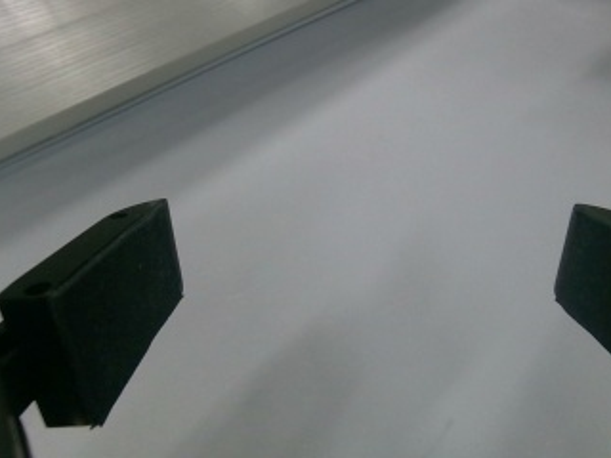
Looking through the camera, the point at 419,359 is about 14.5cm away.
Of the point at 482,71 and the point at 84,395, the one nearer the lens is the point at 84,395.
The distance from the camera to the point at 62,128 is 20.4cm.
